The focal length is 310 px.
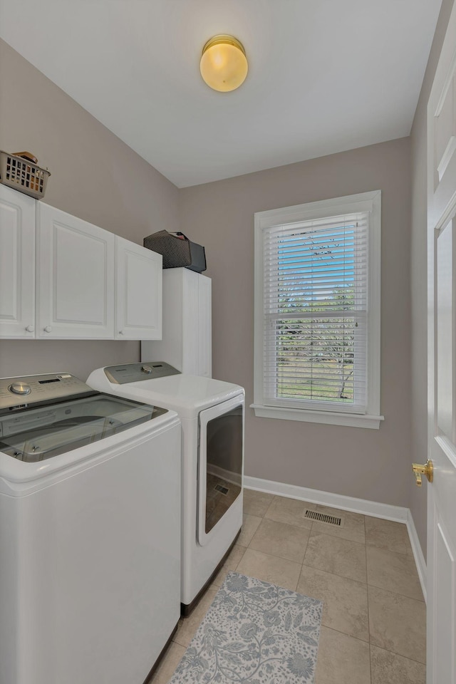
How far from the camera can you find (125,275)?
1.91 metres

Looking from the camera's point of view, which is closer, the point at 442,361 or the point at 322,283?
the point at 442,361

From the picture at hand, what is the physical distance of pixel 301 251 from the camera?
253cm

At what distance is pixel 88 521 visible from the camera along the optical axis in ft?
2.99

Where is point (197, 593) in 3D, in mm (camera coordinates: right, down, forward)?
(-152, 1234, 1532)

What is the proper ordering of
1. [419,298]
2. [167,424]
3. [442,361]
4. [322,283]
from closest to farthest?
1. [442,361]
2. [167,424]
3. [419,298]
4. [322,283]

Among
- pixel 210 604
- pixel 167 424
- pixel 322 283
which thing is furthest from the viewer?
pixel 322 283

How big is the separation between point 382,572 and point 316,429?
37.8 inches

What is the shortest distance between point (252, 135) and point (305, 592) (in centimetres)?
285

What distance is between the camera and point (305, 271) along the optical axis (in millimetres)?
2518

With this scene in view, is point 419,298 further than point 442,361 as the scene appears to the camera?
Yes

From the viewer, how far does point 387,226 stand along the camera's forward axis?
88.8 inches

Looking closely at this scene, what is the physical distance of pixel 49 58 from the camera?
1622mm

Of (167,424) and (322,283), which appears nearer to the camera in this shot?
(167,424)

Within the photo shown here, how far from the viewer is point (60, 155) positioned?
180 cm

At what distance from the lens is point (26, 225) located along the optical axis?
1305 millimetres

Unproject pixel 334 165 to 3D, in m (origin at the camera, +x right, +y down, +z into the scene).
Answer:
(0.83, -1.37, 2.42)

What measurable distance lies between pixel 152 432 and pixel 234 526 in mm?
1148

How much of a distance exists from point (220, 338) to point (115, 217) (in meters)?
1.29

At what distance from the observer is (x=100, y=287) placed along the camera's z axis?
1705 millimetres

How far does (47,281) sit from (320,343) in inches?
74.7

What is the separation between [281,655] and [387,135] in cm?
305

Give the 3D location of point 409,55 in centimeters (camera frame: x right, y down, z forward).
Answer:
(93, -147, 160)
